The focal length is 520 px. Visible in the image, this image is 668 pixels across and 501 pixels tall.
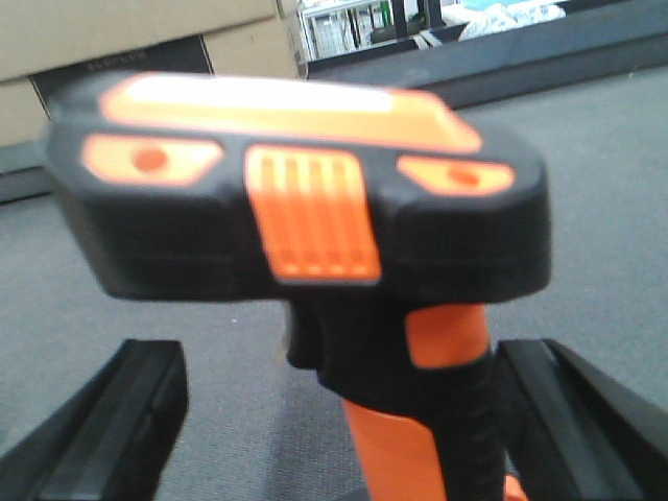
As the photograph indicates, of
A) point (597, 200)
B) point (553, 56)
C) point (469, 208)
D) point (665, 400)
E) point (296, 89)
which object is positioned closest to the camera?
point (469, 208)

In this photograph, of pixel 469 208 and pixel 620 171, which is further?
pixel 620 171

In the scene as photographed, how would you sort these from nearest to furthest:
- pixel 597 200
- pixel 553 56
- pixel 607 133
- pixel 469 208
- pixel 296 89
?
pixel 469 208 → pixel 296 89 → pixel 597 200 → pixel 607 133 → pixel 553 56

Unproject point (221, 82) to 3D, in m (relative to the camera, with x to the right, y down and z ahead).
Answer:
(-0.024, -0.033, 0.111)

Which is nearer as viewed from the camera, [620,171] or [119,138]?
[119,138]

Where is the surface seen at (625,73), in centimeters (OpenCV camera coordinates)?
(37.8, -20.9, 67.2)

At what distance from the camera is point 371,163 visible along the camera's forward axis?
0.310 feet

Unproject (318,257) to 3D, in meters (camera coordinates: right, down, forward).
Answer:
(-0.003, 0.004, 0.092)

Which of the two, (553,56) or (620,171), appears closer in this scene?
(620,171)

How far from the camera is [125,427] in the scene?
81 millimetres

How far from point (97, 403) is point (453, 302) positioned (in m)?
0.07

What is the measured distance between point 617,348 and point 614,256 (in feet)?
0.30

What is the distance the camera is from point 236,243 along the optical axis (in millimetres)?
88

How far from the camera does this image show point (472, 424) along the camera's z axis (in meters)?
0.13

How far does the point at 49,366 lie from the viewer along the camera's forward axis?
0.35 m

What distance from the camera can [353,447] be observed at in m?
0.24

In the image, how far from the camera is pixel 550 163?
1.585ft

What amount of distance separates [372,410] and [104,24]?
721mm

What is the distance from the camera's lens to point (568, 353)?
0.336 feet

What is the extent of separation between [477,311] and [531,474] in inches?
1.35

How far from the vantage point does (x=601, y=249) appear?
342 mm

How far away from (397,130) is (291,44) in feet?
2.27

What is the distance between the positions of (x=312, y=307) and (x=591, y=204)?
35.3 cm
